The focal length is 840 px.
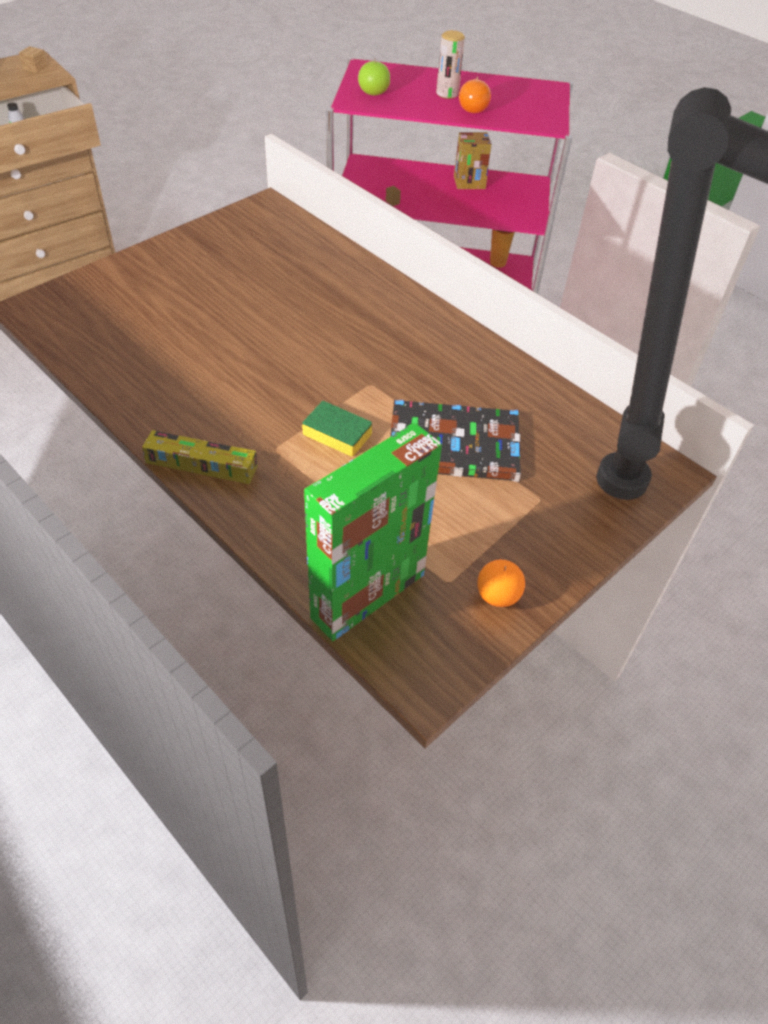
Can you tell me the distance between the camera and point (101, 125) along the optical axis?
3.851 meters

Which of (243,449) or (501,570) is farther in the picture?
(243,449)

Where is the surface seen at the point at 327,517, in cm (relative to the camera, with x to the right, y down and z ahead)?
(-7.2, 0.7, 106.3)

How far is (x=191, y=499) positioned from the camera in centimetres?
145.4

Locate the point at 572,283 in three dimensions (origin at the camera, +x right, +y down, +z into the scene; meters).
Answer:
(0.601, -0.729, 2.676)

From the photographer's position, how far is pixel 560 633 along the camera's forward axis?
7.233 ft

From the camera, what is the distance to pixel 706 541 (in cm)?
244.2

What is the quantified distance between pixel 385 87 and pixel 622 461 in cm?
111.0

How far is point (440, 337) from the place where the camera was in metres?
1.764

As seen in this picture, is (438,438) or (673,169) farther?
(438,438)

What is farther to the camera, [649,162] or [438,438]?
[649,162]

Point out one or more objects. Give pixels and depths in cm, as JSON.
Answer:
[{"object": "box", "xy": [370, 528], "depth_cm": 114.3}]

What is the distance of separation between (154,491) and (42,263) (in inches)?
40.28

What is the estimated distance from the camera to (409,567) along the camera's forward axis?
1312mm

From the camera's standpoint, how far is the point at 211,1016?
1631mm

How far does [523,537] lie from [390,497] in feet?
1.268

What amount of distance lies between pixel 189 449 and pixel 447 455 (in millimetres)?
458

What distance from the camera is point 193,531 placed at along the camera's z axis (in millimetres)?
2383
